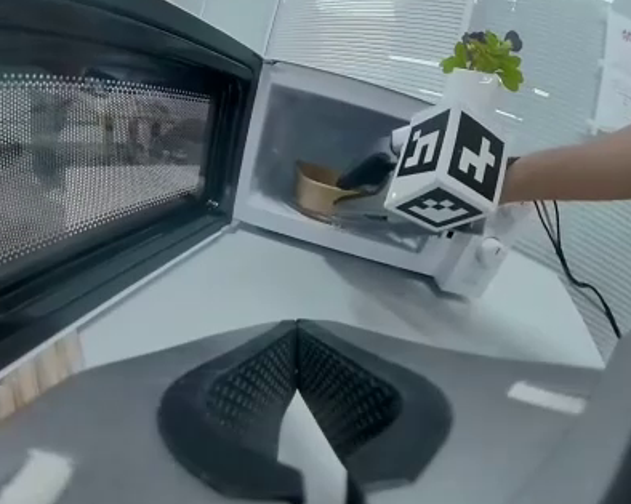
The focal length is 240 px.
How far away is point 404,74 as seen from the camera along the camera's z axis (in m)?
0.802

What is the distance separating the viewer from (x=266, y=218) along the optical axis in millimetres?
353

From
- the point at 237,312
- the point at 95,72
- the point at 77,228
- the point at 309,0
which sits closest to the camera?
the point at 95,72

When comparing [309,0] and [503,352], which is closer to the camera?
[503,352]

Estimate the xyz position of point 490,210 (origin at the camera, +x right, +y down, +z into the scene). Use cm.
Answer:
(13.3, -2.7, 16.1)

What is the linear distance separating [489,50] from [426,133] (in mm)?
249

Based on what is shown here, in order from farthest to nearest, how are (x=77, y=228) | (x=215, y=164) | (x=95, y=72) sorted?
1. (x=215, y=164)
2. (x=77, y=228)
3. (x=95, y=72)

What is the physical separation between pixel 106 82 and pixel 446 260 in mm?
438

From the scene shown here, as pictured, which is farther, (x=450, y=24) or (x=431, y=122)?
(x=450, y=24)

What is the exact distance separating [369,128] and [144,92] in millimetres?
272

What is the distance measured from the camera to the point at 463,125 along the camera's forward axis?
0.466 ft

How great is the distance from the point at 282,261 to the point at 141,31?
0.290 meters

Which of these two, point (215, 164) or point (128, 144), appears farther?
point (215, 164)

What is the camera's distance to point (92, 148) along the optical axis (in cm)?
11.4

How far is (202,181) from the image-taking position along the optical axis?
258 millimetres

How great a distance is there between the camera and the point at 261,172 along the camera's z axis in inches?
13.78

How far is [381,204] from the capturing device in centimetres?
25.3

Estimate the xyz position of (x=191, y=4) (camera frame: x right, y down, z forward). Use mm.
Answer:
(-1325, -2613, 1545)

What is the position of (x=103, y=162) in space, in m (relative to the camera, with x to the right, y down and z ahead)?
(-0.153, -0.058, 0.129)

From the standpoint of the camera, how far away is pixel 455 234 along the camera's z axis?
340 mm

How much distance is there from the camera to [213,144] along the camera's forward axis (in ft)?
0.801

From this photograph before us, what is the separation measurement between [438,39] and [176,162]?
1.075 metres

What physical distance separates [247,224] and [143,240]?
20.0 centimetres
